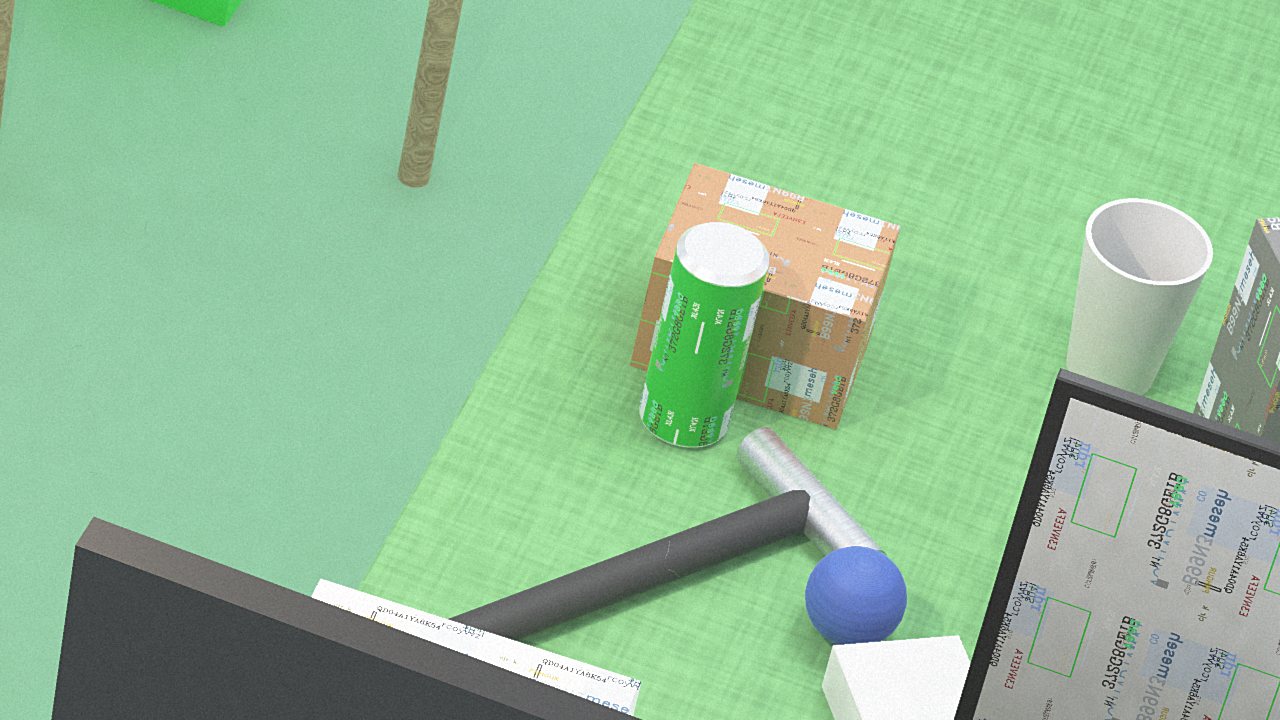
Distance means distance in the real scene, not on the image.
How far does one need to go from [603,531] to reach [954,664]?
0.725 feet

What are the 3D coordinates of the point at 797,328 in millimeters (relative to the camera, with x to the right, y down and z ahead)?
(90, -18, 3095)

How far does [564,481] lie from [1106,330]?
34.1 centimetres

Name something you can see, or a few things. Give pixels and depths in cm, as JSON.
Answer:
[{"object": "hammer", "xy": [687, 547], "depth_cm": 300.7}, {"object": "box", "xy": [798, 292], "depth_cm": 308.6}]

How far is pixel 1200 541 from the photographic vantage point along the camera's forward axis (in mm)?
2483

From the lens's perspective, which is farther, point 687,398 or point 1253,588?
point 687,398

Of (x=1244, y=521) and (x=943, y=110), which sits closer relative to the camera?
(x=1244, y=521)

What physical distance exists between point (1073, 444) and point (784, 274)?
2.106ft

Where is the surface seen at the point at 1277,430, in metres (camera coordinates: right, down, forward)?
(0.360, 0.040, 3.046)

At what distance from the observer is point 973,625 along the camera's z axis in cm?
303.5

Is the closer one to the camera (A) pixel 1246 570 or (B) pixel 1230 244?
(A) pixel 1246 570

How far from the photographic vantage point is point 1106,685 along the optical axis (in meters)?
2.56

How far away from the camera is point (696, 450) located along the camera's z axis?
3.10m

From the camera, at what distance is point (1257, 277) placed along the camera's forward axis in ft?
9.96

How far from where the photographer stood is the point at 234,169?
15.125 ft

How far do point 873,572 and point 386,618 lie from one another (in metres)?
0.39

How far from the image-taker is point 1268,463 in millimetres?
2442

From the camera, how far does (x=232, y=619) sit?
7.621ft
